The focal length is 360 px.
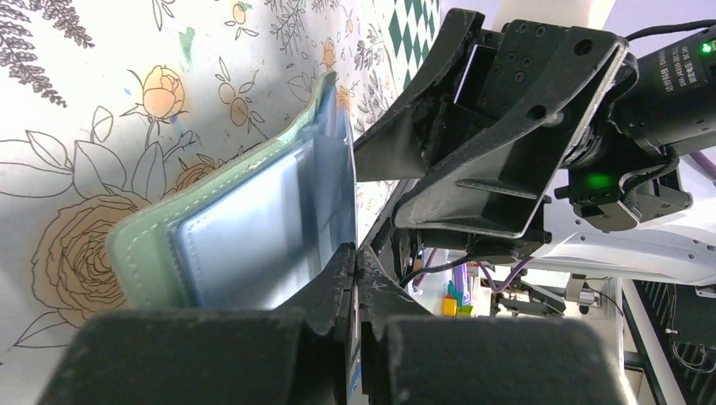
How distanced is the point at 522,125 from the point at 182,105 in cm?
13.8

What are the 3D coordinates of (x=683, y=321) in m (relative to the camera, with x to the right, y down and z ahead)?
(0.726, 0.259, 0.806)

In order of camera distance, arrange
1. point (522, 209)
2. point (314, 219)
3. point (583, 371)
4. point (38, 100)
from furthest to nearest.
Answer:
point (522, 209) > point (314, 219) > point (38, 100) > point (583, 371)

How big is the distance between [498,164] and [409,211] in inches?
2.15

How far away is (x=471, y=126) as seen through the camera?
8.29 inches

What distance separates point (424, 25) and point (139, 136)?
0.481 meters

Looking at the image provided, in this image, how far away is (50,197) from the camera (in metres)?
0.093

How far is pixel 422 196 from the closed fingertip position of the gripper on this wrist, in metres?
0.038

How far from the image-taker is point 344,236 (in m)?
0.167

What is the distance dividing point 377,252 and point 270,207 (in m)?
0.234

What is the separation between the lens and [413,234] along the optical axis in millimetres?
434

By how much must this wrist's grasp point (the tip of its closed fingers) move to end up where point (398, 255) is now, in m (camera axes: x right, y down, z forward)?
(0.044, 0.034, 0.244)

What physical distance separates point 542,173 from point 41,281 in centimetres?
19.4

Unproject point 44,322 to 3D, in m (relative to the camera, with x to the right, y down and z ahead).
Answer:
(-0.082, 0.030, 0.093)

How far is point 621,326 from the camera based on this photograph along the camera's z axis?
91.9 cm

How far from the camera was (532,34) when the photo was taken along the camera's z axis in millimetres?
184

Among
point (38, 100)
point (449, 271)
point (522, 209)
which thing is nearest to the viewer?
point (38, 100)

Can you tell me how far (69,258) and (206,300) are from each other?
3.8cm

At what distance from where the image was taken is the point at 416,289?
509 millimetres

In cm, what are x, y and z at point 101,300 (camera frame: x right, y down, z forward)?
(-7.6, 2.8, 10.6)

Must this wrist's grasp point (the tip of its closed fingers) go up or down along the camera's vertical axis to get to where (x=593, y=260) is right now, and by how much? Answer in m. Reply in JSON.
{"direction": "down", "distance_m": 0.042}

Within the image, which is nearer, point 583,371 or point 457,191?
point 583,371

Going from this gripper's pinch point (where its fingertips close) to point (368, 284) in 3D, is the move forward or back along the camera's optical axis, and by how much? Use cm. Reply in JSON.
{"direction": "back", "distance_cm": 5.2}

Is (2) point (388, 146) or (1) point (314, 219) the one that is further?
(2) point (388, 146)

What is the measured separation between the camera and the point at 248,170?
113 millimetres

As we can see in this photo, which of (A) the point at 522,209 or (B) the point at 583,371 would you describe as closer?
(B) the point at 583,371

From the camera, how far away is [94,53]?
102mm
